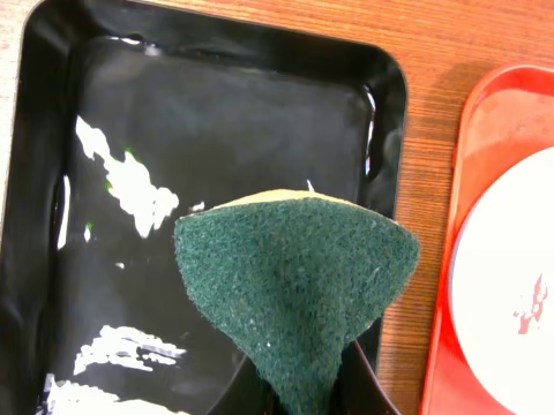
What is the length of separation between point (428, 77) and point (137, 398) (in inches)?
10.45

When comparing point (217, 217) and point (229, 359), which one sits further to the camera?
point (229, 359)

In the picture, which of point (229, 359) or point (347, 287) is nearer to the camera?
point (347, 287)

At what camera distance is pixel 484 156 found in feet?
0.782

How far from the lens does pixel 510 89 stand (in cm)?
23.8

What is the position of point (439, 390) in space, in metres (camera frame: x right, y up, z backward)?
(0.108, -0.122, -0.240)

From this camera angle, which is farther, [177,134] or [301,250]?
[177,134]

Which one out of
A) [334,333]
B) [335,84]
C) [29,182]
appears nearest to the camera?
[334,333]

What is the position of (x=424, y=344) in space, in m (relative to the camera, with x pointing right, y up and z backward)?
(0.098, -0.091, -0.240)

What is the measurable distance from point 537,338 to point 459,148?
0.143 m

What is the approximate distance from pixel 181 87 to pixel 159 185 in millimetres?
58

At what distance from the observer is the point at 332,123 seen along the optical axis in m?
0.228

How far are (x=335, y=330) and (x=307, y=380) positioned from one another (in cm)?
1.1

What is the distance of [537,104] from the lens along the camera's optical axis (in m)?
0.240

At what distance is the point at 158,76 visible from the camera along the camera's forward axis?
21.9 cm

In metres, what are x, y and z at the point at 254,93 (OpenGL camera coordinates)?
(-0.013, 0.067, -0.223)

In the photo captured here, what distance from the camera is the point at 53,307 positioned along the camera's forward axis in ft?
0.713

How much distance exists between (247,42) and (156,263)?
136mm

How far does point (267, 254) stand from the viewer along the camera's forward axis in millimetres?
74

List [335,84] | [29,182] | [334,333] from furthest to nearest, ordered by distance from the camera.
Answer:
[335,84]
[29,182]
[334,333]

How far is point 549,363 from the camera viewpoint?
24.3 cm

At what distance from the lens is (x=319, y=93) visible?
0.226 metres

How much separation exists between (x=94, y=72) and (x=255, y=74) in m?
0.089
